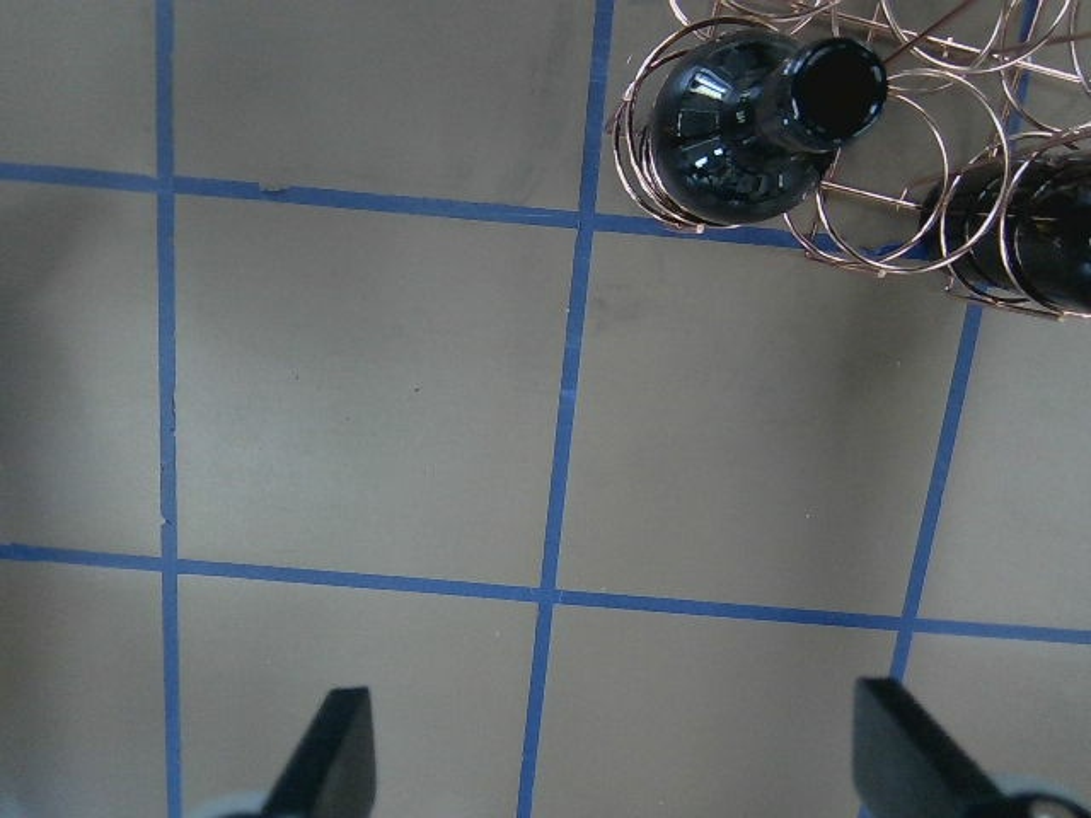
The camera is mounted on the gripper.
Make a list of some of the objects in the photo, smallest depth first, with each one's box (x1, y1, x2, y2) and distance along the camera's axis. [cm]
dark glass wine bottle: [649, 29, 886, 225]; 26.1 cm
dark glass wine bottle: [944, 152, 1091, 314]; 33.1 cm

